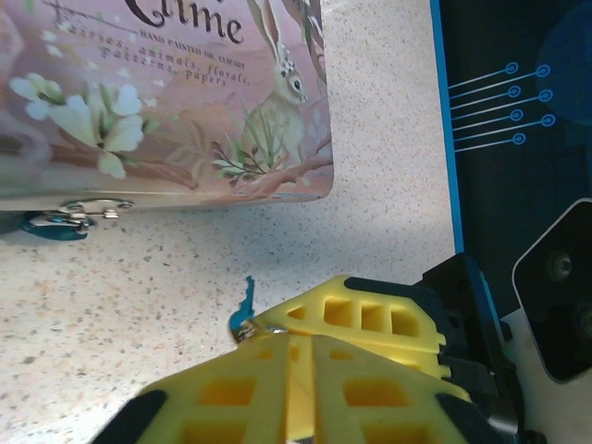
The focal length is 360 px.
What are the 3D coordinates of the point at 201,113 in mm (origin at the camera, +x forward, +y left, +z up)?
(142, 37, 43)

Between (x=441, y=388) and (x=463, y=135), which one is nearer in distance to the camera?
(x=441, y=388)

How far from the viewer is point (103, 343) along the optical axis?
0.611 feet

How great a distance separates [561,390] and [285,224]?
8.18 inches

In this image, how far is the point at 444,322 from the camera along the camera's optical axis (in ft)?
0.43

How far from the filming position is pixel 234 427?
5.7cm

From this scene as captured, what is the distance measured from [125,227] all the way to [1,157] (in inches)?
4.24

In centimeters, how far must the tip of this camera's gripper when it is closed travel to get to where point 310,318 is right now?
2.6

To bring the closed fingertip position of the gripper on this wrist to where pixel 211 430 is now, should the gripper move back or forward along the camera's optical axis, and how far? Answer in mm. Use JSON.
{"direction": "back", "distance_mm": 35}

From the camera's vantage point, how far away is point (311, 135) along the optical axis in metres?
0.19

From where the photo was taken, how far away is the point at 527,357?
13.4 centimetres

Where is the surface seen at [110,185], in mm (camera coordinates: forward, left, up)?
(115, 59, 12)

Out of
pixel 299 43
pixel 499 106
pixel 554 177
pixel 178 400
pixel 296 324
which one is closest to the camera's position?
pixel 178 400

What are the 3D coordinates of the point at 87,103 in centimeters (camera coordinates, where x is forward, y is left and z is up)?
(11.1, 6.5, 3.7)

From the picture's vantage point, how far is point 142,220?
20.7cm

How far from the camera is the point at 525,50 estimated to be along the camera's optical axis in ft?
1.79

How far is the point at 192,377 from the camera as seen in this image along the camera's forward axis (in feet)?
0.22

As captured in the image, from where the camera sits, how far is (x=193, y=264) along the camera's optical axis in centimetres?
22.9

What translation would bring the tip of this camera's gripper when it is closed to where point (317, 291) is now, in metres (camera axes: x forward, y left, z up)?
(0.034, -0.006, 0.009)

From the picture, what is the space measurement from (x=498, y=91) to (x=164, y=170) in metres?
0.61

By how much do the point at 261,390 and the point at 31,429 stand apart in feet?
0.54

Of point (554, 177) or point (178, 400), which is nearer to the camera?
point (178, 400)

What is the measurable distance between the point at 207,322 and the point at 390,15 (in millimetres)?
442

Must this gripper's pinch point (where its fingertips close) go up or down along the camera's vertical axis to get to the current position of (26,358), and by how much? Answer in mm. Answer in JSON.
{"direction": "down", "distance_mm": 28}

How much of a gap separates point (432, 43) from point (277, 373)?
2.035ft

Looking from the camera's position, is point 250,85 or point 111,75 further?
point 250,85

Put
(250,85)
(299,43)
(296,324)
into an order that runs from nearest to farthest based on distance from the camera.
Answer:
(296,324) → (250,85) → (299,43)
